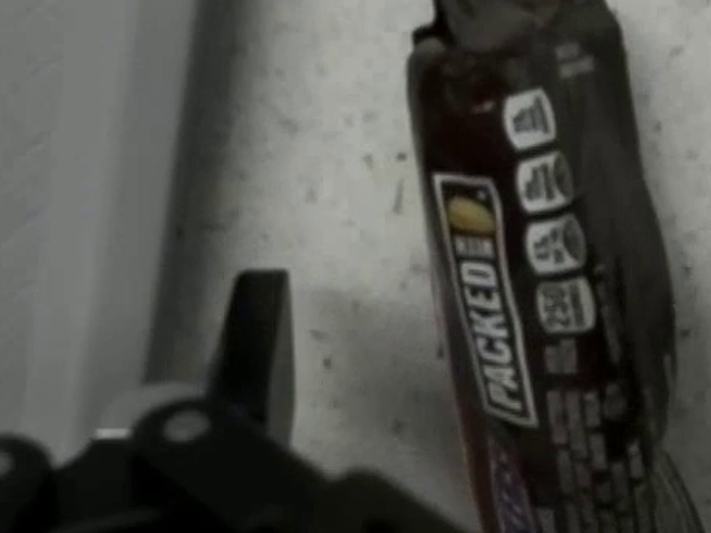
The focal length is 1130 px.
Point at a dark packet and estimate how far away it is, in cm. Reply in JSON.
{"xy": [554, 298], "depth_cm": 14.9}
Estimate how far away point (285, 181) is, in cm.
17.5
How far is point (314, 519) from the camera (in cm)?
9.1
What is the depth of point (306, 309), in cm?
18.0
